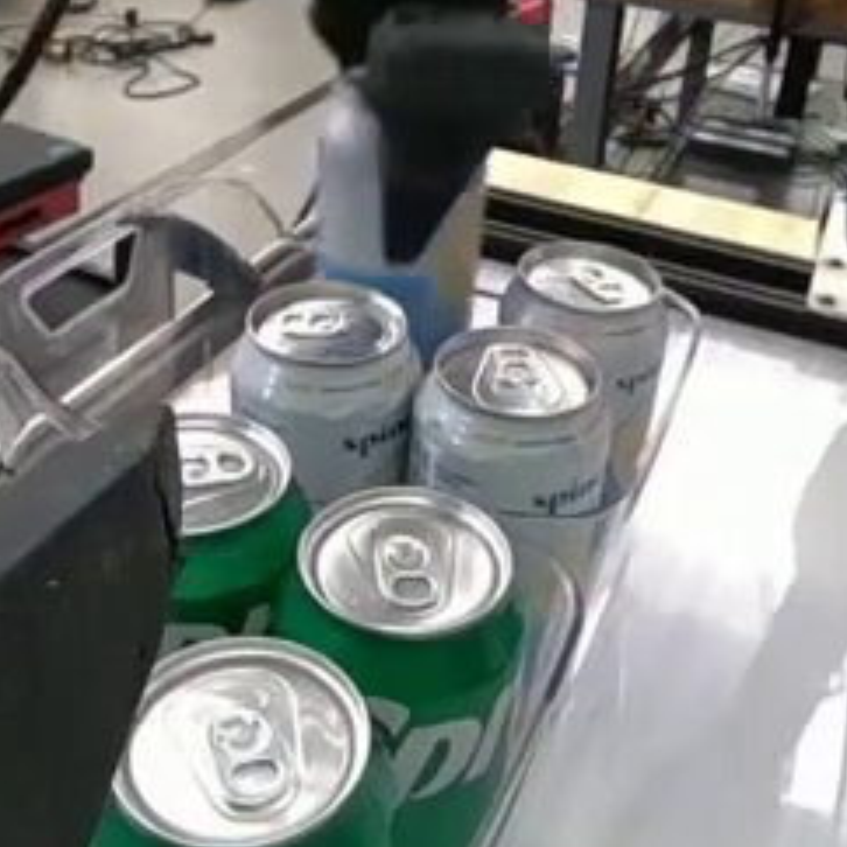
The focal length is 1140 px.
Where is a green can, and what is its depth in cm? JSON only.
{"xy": [404, 607], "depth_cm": 27.1}
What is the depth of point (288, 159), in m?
3.079
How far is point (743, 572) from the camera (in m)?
0.477
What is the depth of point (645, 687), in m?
0.417
